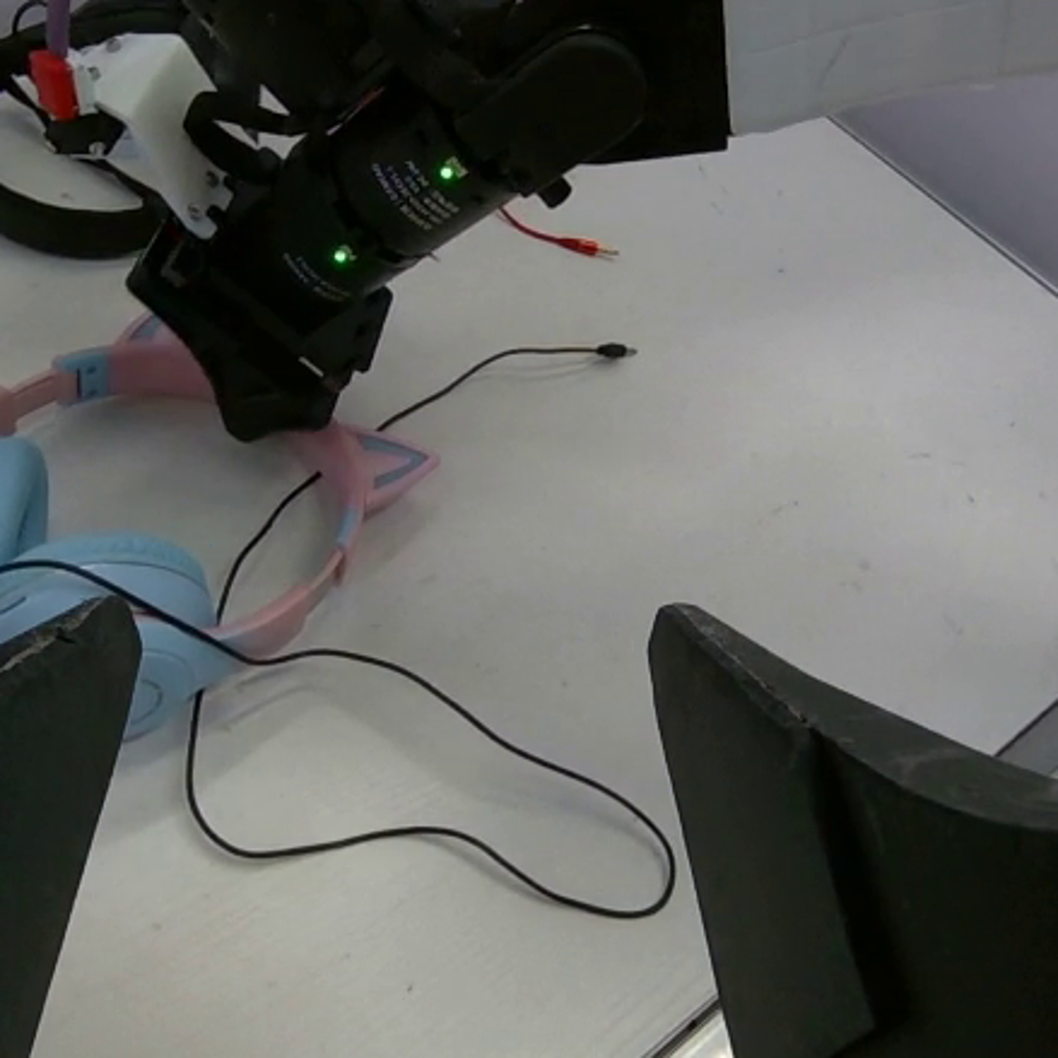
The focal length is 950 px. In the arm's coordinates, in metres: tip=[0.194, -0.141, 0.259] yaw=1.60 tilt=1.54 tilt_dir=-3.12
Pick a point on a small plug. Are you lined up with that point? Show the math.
Small plug: at (618, 353)
Where the gripper would land if lowered vertically: (282, 969)
Gap right in the picture ≈ 0.164 m
Gap up in the picture ≈ 0.337 m
Picture right, in the arm's axes = (cos(yaw), sin(yaw)) = (cos(1.60), sin(1.60)) = (-0.029, 1.000)
Picture up, in the arm's axes = (-sin(yaw), cos(yaw)) = (-1.000, -0.029)
Move = gap right · picture right + gap up · picture up = 0.164 · (-0.029, 1.000) + 0.337 · (-1.000, -0.029) = (-0.342, 0.154) m
Goal = tip + move = (0.194, -0.141) + (-0.342, 0.154) = (-0.148, 0.013) m
Length of the move = √((-0.342)² + 0.154²) = 0.375 m
Lined up (within 0.02 m)? 0.375 ≥ 0.02, so no
